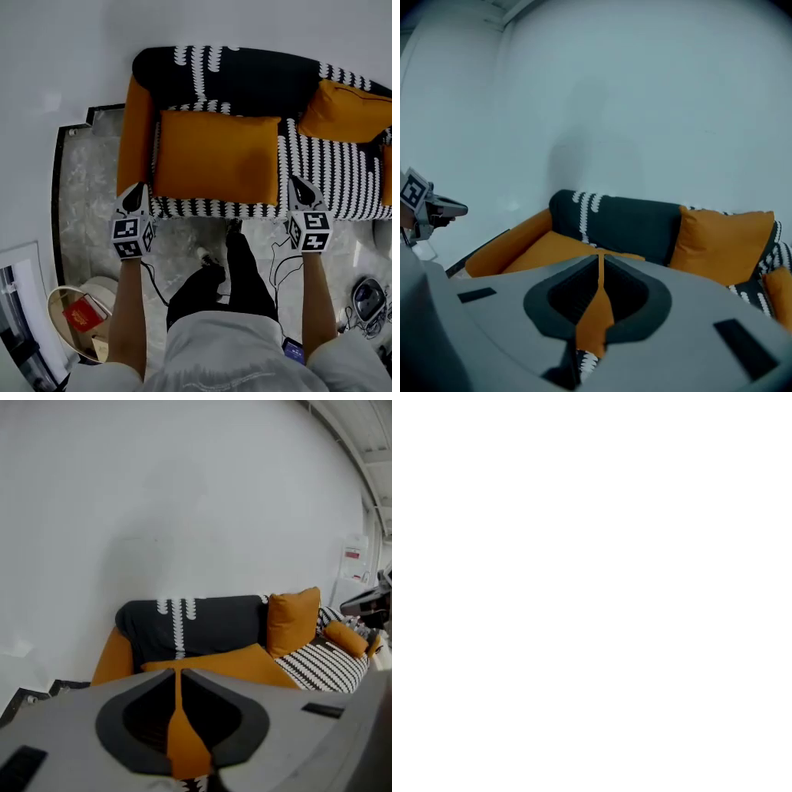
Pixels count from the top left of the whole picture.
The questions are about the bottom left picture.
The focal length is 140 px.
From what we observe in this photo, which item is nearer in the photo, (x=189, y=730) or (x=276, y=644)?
(x=189, y=730)

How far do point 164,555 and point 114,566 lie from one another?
0.734 ft

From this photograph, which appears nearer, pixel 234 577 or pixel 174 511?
pixel 174 511

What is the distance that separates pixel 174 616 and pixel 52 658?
0.751 m

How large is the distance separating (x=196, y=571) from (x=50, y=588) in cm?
69.4

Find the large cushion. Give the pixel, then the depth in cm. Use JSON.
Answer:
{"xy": [236, 667], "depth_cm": 44.7}

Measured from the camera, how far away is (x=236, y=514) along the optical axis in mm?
649

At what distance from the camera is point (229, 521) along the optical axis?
0.646 m

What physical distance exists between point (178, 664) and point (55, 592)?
623 mm

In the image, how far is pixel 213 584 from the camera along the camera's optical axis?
0.703m

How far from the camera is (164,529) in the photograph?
551 millimetres

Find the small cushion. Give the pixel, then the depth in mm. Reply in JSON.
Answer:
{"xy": [294, 621], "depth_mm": 649}

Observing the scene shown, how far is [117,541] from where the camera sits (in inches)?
19.36

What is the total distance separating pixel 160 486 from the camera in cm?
48.9

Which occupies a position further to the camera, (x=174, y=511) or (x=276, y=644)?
(x=276, y=644)

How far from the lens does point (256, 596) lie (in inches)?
31.93

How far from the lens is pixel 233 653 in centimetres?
51.8

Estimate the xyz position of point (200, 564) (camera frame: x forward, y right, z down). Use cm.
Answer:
(65.4, 2.6, -14.5)

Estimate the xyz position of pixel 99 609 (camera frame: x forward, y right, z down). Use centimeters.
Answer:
(52.9, -43.3, 5.9)
